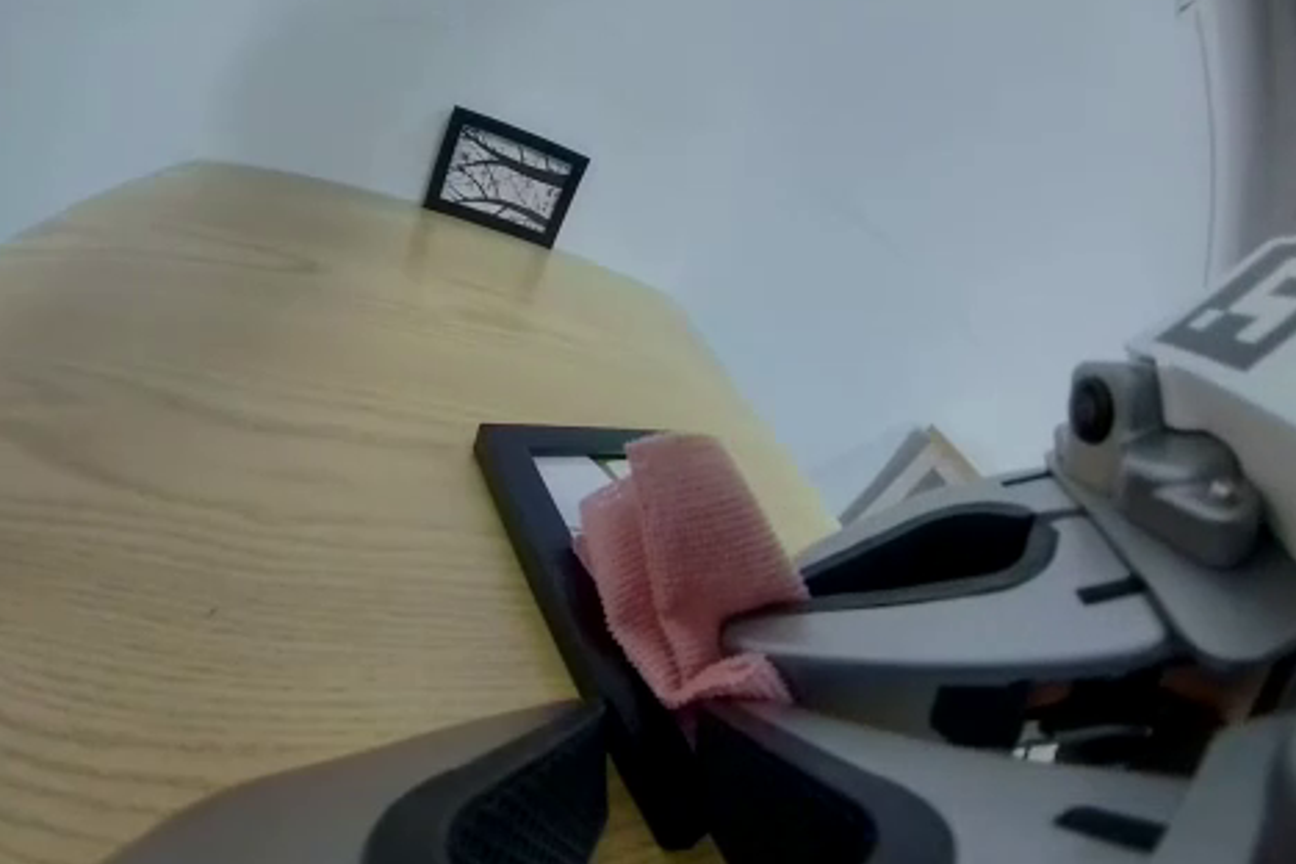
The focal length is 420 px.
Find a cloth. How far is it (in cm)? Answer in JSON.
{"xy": [682, 563], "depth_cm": 10.7}
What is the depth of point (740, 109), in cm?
37.7
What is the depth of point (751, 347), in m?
0.632
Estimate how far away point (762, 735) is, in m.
0.077
